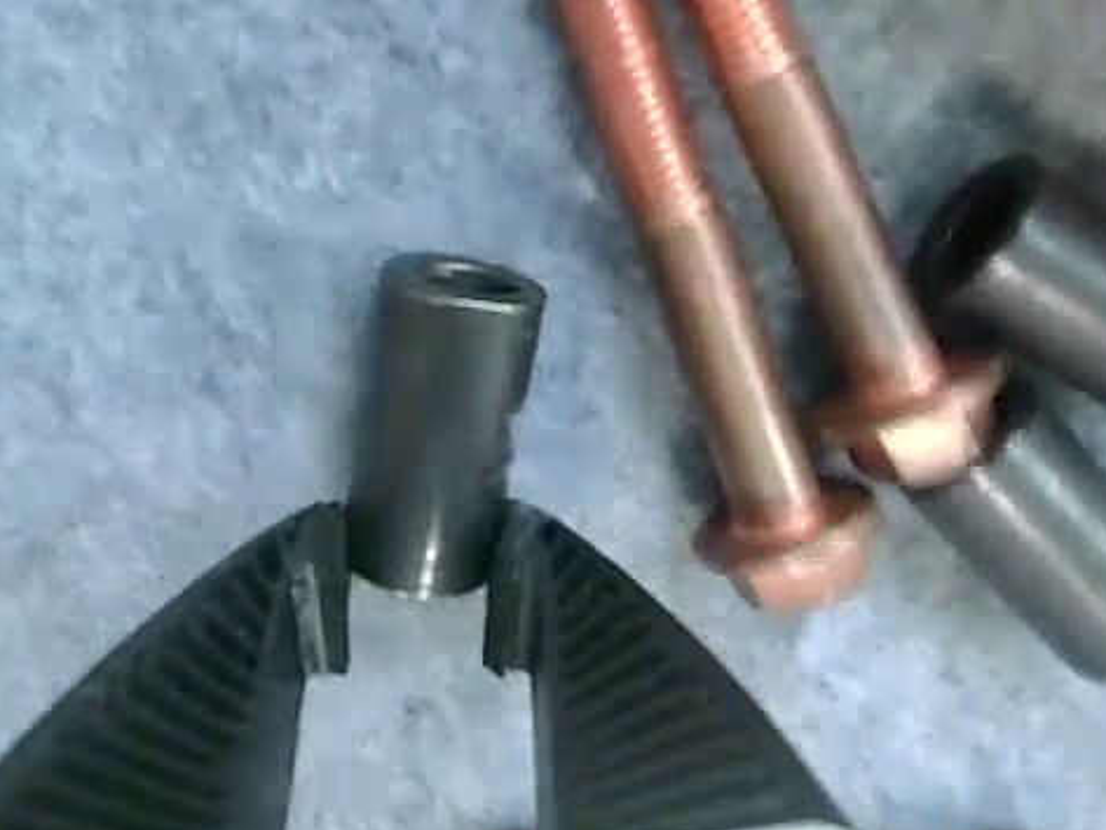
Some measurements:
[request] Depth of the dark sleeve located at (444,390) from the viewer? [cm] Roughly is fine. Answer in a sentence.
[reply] The estimated depth of the dark sleeve located at (444,390) from the camera is 11 cm.
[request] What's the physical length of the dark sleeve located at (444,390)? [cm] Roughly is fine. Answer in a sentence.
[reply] The true length of the dark sleeve located at (444,390), not its pixel size, is 4 cm.
